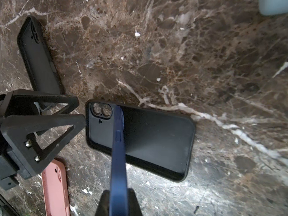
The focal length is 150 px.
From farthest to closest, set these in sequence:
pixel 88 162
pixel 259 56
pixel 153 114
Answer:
1. pixel 88 162
2. pixel 153 114
3. pixel 259 56

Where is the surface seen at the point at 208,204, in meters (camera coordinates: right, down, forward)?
(0.069, 0.099, 0.174)

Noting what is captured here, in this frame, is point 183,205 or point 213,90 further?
point 183,205

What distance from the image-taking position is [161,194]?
0.19 meters

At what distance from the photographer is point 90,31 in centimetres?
20.2

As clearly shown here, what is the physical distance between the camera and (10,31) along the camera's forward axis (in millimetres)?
278

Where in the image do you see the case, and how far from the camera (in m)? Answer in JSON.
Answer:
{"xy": [159, 142], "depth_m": 0.182}

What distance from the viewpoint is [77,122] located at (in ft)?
0.54

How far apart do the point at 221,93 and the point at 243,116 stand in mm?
28

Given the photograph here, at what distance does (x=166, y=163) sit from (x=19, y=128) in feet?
0.54

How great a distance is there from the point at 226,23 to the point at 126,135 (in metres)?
0.15

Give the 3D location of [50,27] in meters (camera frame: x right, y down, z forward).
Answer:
(-0.158, -0.128, 0.231)

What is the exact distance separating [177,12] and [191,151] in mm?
138

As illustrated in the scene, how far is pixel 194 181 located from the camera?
0.579 feet

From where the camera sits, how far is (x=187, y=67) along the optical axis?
0.17 m

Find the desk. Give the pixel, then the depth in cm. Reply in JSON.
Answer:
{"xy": [205, 51], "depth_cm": 15.8}

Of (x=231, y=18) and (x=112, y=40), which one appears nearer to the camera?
(x=231, y=18)

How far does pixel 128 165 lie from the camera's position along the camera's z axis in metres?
0.21

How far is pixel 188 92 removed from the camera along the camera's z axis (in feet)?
0.55

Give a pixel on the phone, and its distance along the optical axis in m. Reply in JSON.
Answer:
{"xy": [119, 164], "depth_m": 0.088}
